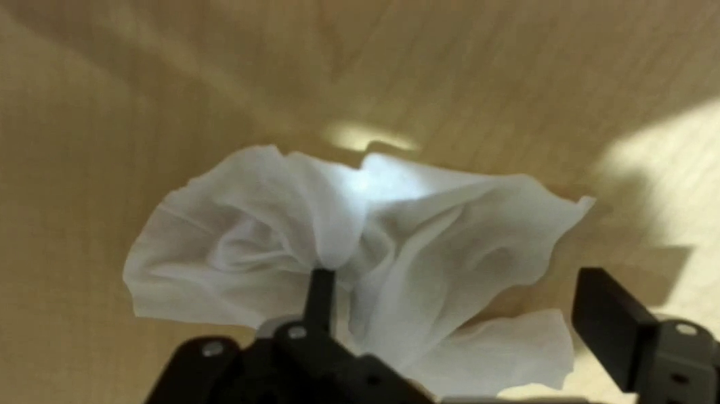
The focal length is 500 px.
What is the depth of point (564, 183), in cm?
15.3
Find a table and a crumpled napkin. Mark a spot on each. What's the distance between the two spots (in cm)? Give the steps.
Table: pixel (32, 223), depth ≈ 16.0 cm
Crumpled napkin: pixel (405, 271), depth ≈ 15.8 cm
Difference in the image plane ≈ 12.1 cm
Depth difference = 16.0 − 15.8 = 0.2 cm
Straight-line distance = √(difference in the image plane² + depth difference²) = √(12.1² + 0.2²) = 12.1 cm
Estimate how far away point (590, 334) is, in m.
0.153
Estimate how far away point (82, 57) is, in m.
0.127
